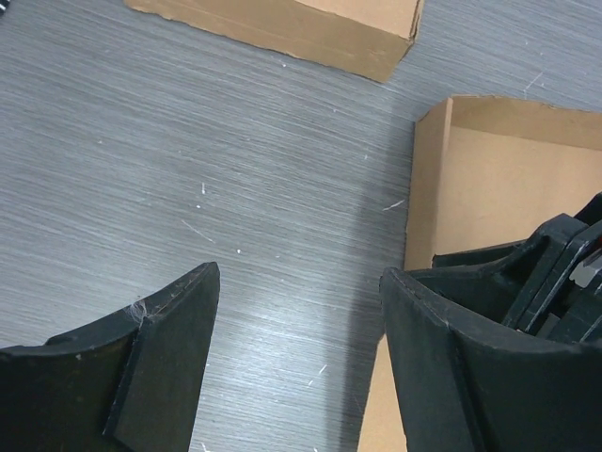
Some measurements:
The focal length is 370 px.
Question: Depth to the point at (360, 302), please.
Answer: Roughly 36.1 centimetres from the viewpoint.

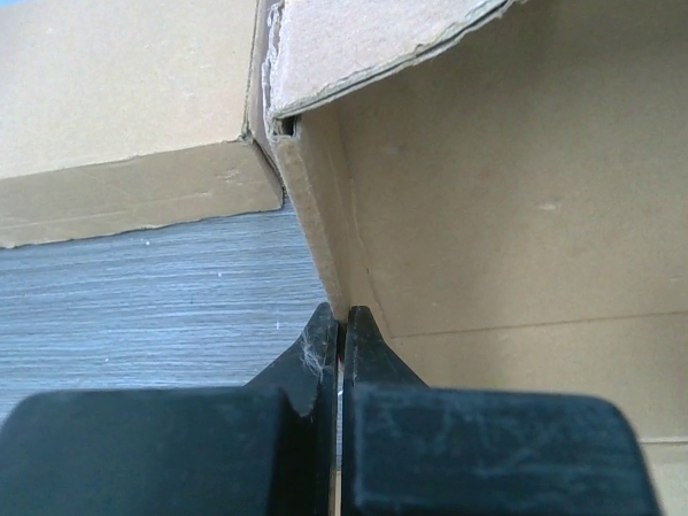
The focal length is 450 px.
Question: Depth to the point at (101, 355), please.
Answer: Roughly 28.9 centimetres from the viewpoint.

